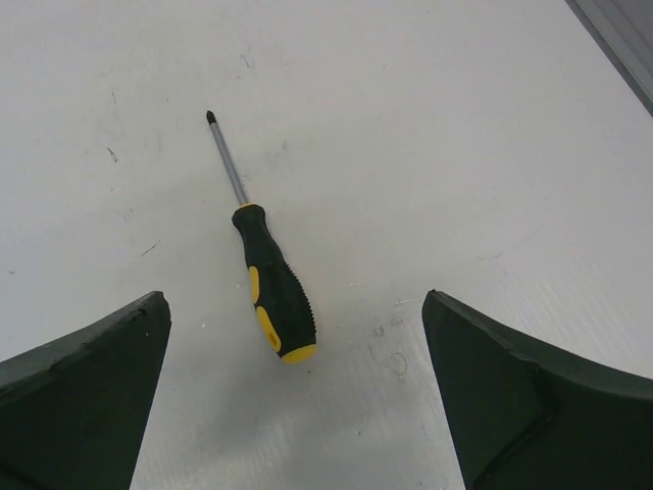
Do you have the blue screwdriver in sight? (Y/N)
N
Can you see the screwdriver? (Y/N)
Y
